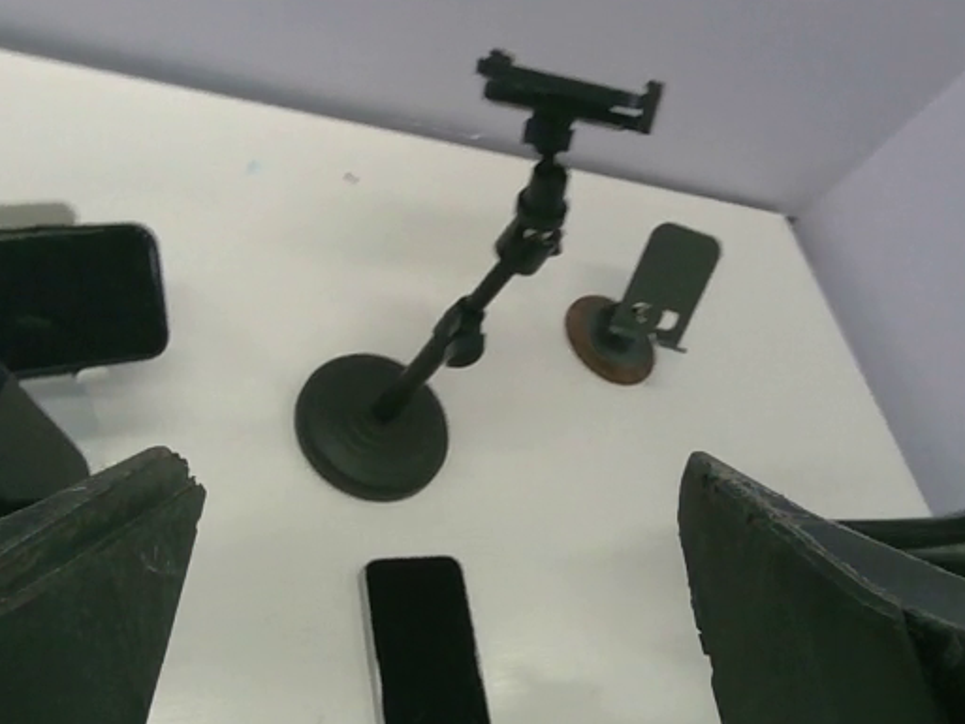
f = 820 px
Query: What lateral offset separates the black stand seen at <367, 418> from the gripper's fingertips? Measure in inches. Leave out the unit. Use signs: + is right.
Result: -2.4
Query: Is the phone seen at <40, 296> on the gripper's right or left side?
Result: left
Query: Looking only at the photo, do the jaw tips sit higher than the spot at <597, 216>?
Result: no
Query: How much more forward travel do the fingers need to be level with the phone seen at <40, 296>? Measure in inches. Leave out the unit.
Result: 8.1
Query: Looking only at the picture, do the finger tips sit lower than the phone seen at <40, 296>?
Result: yes
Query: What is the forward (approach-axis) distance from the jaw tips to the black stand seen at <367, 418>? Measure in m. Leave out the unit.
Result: 0.248
